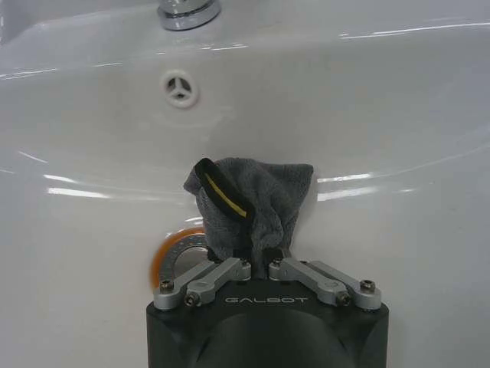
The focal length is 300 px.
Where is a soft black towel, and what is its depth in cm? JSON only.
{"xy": [249, 199], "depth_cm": 21.2}
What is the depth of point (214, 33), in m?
0.207
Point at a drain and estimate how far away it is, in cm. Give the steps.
Position in the image: (179, 87)
Opposite edges: (173, 71), (187, 107)
Size in the image = sqrt((187 - 173)^2 + (107 - 71)^2) = 39 px
True size: about 2.7 cm
Depth = focal length * true size / size in the image = 300 * 2.7 / 39 = 20.8 cm
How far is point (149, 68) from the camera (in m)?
0.218
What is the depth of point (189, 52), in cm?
20.7
